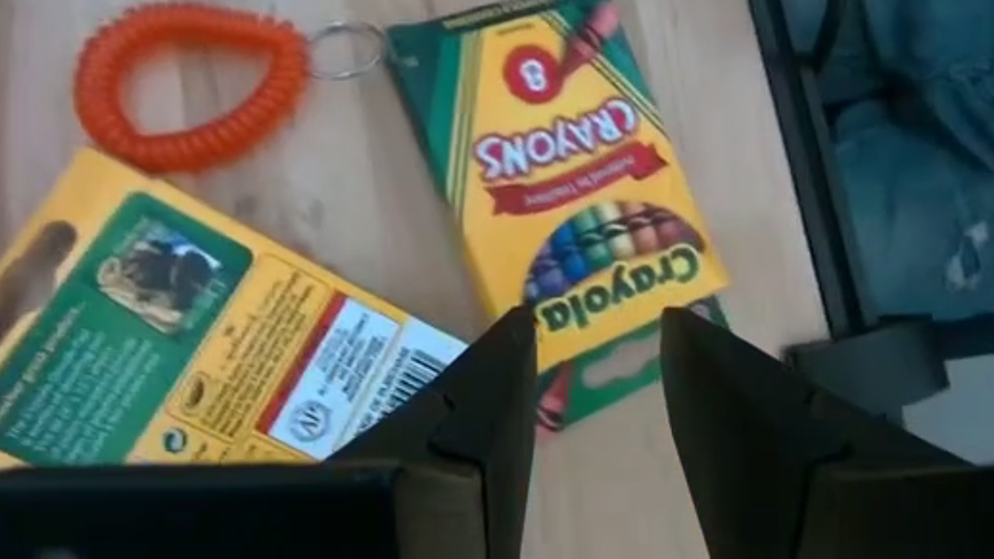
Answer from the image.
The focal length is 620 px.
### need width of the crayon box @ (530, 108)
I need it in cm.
6.8 cm

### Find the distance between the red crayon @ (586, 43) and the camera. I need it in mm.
186 mm

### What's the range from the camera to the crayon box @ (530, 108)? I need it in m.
0.177 m

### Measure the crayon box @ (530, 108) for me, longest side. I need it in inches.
4.7 in

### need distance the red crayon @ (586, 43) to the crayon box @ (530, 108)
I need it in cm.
2.8 cm

